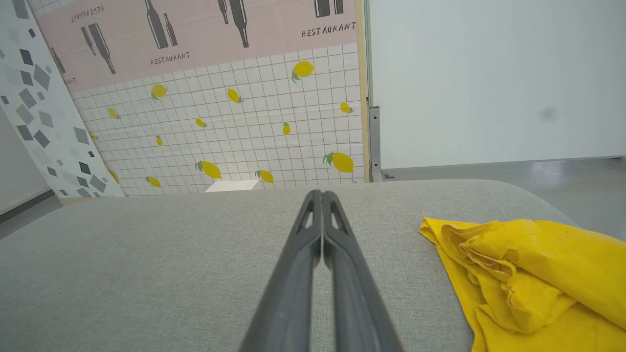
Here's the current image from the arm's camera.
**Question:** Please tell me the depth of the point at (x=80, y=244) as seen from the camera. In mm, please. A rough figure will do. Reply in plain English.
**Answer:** About 396 mm from the camera.

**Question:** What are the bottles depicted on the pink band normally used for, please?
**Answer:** Bottles are normally used for storing and pouring liquids such as drinks.

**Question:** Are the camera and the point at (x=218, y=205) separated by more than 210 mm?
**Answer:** Yes.

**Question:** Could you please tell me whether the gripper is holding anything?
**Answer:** No, the gripper's fingers appear closed and are not holding anything.

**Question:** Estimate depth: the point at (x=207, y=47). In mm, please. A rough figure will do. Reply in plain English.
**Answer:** I'd say 844 mm.

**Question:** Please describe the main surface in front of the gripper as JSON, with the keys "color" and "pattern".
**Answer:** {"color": "grey", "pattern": "plain"}

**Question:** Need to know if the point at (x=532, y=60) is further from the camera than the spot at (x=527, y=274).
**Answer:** Yes.

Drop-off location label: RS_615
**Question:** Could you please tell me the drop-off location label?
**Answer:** RS_615

